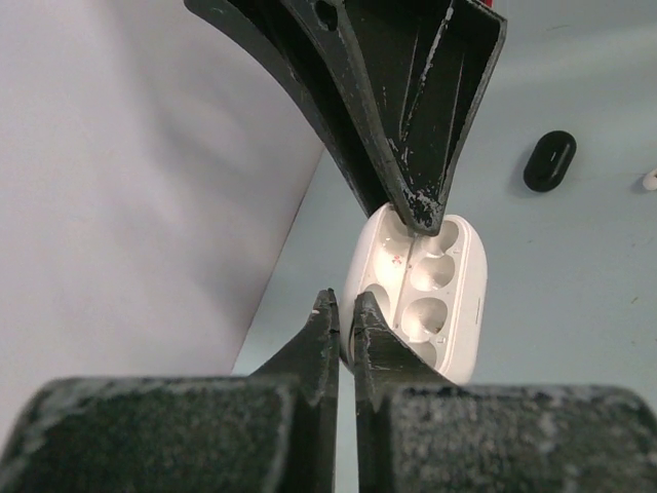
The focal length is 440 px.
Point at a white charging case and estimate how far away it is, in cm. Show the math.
Pixel: (421, 272)
Edges: (346, 281), (483, 303)
Apparent span = sqrt((483 - 346)**2 + (303 - 281)**2) = 139 px
True span ~ 4.6 cm
Distance = focal length * true span / apparent span = 440 * 4.6 / 139 = 14.6 cm
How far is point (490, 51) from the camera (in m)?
0.157
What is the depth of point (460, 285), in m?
0.146
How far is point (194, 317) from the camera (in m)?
0.597
